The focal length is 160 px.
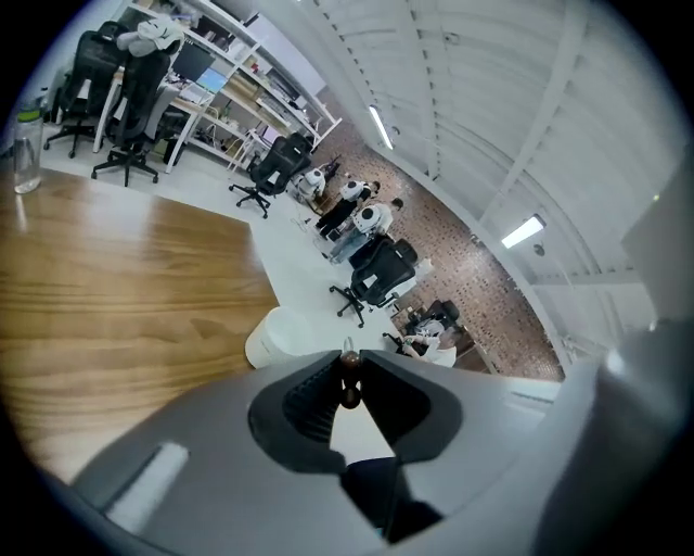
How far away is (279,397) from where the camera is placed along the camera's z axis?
5.5cm

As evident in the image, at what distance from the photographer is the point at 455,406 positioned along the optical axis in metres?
0.044

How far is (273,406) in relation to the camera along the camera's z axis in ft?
0.164

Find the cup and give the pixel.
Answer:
(281, 336)

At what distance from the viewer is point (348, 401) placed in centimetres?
9.4

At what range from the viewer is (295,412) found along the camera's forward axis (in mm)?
62

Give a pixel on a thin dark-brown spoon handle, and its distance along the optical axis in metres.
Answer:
[349, 392], 0.095 metres
